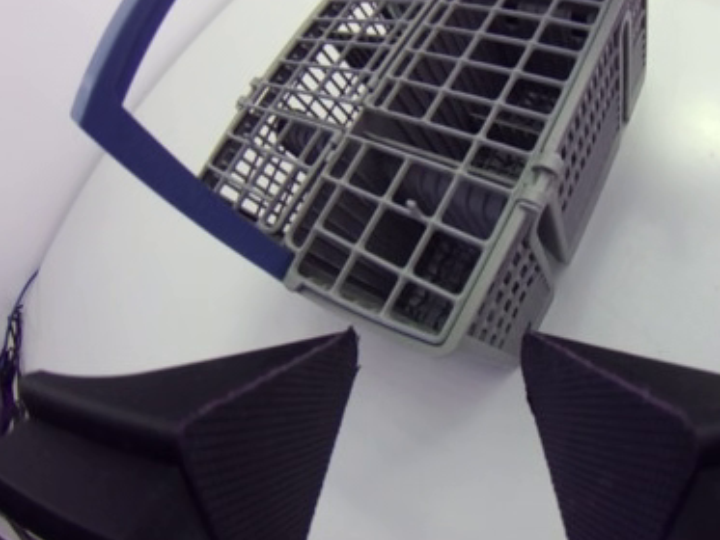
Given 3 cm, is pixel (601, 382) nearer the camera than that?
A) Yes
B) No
B) No
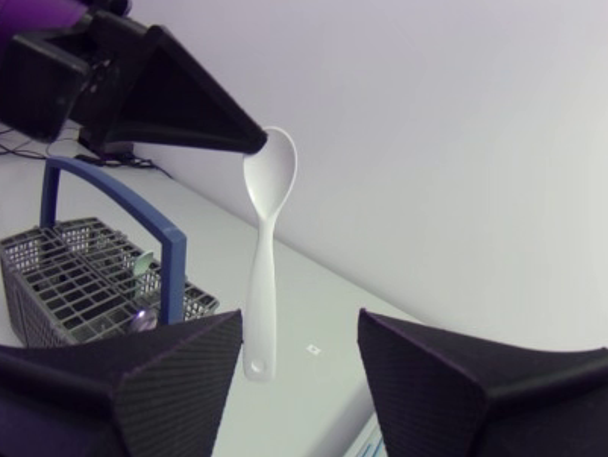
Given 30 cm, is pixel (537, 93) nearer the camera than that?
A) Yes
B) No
B) No
